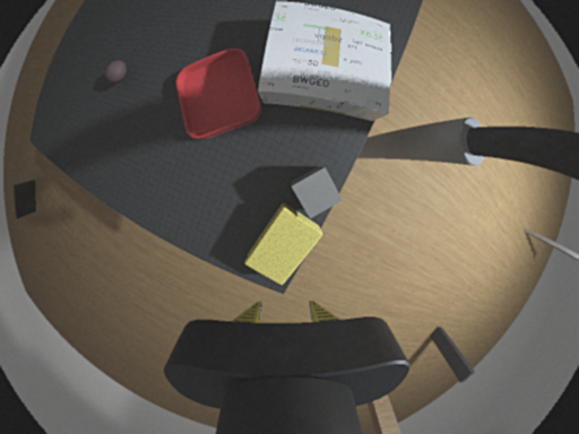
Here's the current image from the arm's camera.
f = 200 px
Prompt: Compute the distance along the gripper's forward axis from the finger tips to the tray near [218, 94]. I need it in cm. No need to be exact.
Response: 14

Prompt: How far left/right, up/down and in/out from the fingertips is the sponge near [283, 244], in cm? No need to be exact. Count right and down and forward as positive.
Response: 0, -1, 11

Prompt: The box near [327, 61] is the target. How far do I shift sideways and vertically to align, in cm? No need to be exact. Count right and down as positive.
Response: 5, -24

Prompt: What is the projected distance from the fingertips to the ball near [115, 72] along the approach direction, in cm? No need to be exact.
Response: 11

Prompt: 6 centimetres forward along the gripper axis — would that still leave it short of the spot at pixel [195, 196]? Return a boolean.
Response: true

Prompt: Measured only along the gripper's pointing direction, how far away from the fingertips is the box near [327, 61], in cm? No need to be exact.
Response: 9

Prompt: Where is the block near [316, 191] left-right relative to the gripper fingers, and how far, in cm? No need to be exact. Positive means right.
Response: 4

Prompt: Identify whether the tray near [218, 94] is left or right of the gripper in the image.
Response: left

